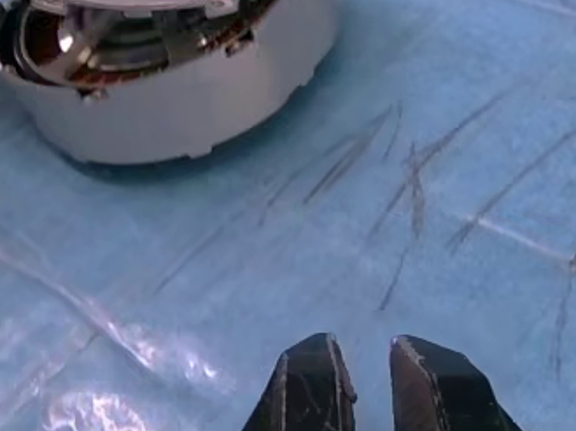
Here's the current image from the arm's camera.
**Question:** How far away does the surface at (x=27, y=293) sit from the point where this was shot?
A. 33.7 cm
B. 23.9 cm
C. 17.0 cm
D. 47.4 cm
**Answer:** C

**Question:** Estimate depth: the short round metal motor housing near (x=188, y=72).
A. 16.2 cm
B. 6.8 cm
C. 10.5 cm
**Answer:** A

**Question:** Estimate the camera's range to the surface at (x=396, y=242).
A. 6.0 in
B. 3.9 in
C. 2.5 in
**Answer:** A

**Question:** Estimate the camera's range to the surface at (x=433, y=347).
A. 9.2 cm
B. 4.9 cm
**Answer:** A

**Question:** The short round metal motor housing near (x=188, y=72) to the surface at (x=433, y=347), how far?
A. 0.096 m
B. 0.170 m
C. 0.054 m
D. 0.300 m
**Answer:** A

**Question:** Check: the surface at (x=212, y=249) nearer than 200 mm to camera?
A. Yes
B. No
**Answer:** A

